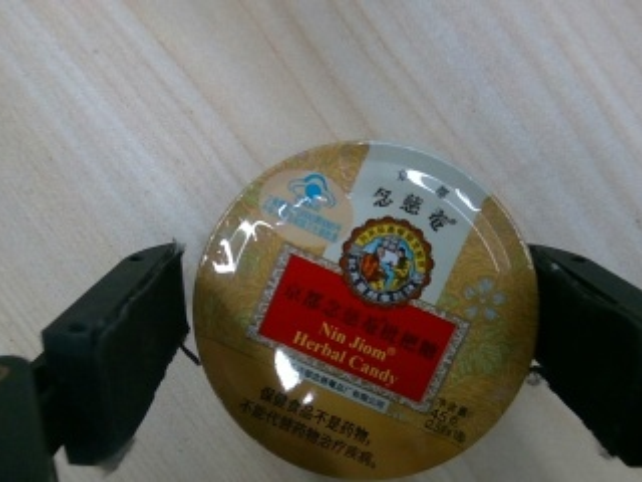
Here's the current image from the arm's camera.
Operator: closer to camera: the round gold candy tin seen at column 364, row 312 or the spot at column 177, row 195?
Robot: The round gold candy tin seen at column 364, row 312.
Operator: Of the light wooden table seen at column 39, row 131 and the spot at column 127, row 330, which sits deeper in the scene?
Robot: That's the light wooden table seen at column 39, row 131.
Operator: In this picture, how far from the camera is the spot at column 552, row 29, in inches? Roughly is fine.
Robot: Its depth is about 4 in.
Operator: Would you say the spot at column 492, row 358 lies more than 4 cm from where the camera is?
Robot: yes
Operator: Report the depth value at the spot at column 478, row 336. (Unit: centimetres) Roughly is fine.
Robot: Around 8 cm.
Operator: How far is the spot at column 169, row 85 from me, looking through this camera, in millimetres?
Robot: About 107 mm from the camera.
